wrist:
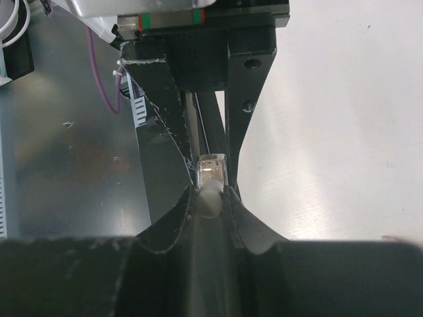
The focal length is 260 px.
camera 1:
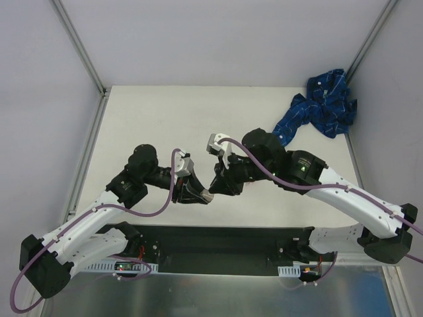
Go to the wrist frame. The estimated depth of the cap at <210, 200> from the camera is 14.5 cm.
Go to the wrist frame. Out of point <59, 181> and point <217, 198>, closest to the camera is point <217, 198>.
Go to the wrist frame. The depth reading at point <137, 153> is 49.0 cm.
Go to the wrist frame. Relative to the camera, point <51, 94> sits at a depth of 56.4 cm.
